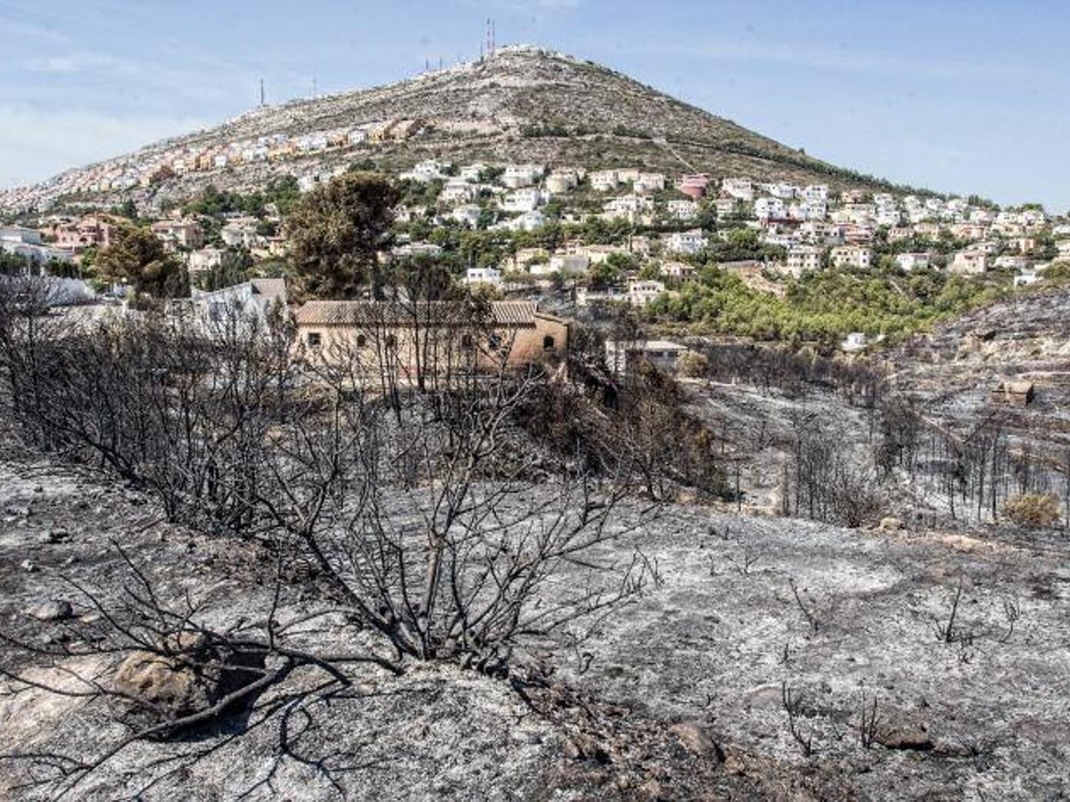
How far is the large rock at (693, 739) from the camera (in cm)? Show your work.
Edge pixels: (669, 728), (724, 757)
Physical size ≈ 41.0 cm
Apparent size = sqrt((724 - 669)^2 + (757 - 728)^2) = 62 px
Focal length ≈ 900 px
Depth = focal length * physical size / apparent size = 900 * 41.0 / 62 = 595.2 cm
